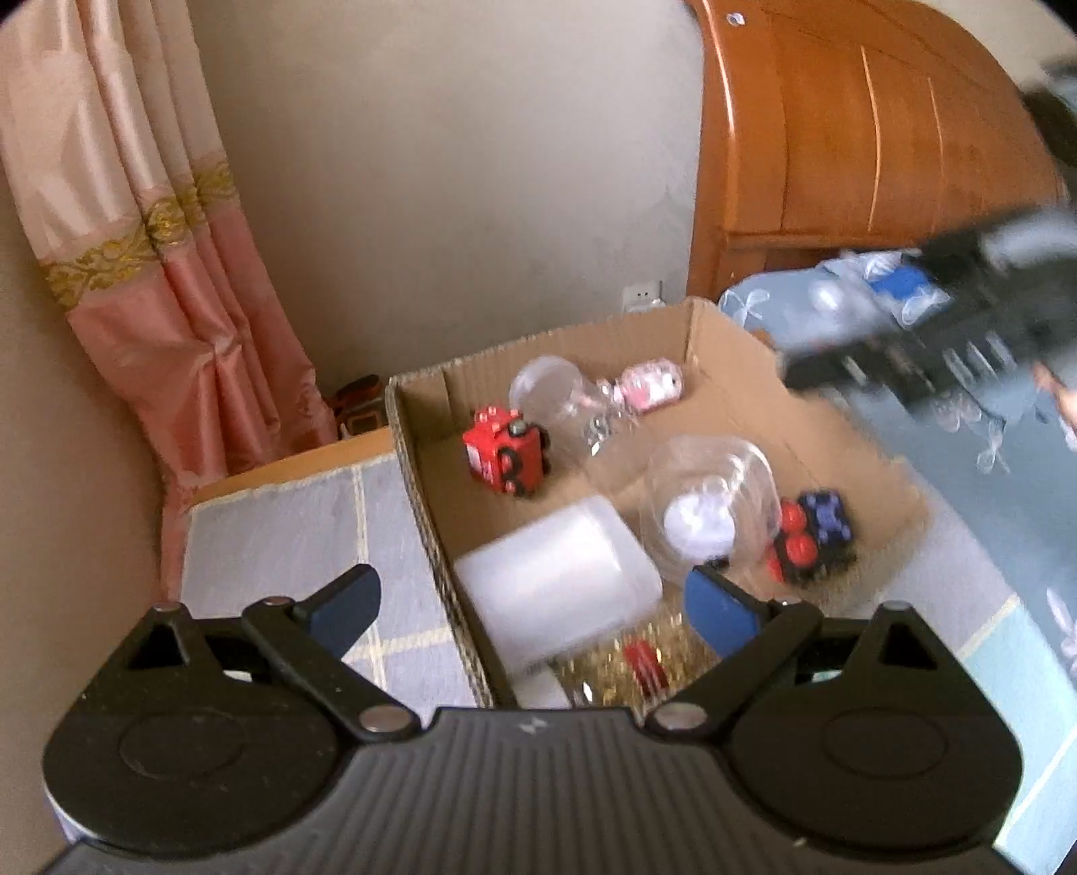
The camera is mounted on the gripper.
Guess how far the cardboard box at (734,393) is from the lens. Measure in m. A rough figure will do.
~0.37 m
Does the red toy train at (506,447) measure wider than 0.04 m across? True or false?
true
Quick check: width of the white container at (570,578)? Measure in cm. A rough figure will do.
~8 cm
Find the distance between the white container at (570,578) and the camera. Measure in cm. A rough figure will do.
~22 cm
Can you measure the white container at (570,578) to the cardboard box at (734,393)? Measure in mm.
~226 mm
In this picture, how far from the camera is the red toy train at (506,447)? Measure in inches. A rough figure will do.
~11 in
